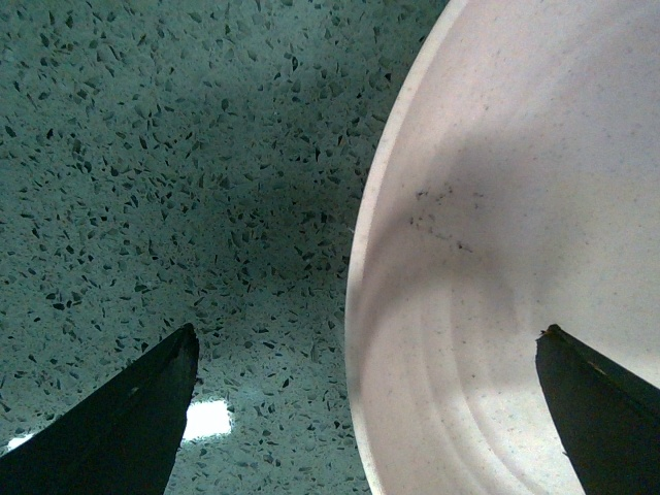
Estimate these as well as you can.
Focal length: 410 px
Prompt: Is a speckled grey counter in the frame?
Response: Yes

